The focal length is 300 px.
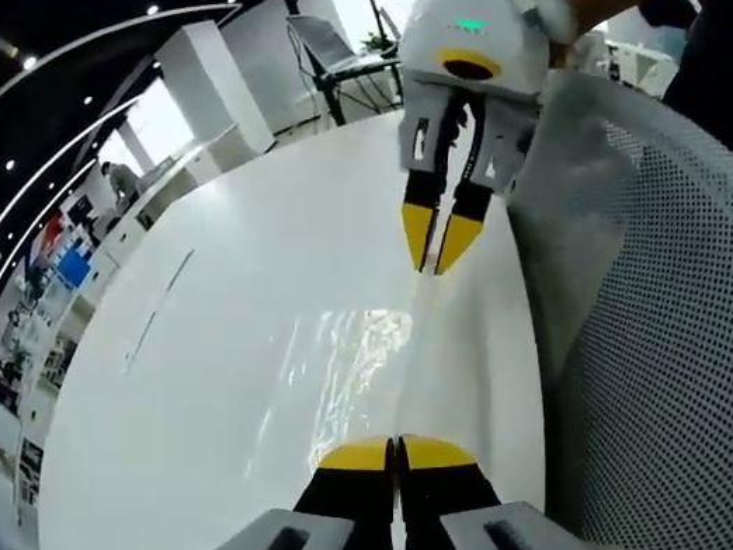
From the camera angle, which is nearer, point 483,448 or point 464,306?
point 483,448

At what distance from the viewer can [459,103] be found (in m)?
0.156

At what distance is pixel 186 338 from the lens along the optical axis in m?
0.356

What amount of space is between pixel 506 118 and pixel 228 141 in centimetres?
467.8

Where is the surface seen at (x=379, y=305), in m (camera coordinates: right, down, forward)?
(0.012, 0.028, 0.272)

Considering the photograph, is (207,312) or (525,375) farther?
(207,312)

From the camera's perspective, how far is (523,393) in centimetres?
17.0

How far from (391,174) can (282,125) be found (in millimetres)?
5137

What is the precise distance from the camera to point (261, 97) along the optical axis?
14.055ft

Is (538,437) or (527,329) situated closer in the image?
(538,437)

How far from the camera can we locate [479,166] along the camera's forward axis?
6.42 inches

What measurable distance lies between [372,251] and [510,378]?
19.9 cm

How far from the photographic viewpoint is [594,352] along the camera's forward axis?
5.66 inches

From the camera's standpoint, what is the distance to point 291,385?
9.64 inches

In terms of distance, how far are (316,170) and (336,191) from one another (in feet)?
0.477

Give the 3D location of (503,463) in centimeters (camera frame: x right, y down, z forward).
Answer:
(8.4, 11.7, 14.4)

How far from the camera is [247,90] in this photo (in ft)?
12.542

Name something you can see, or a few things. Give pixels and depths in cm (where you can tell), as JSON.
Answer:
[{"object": "clear resealable bag", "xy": [353, 368]}, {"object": "white table", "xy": [198, 355], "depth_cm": 32.0}]
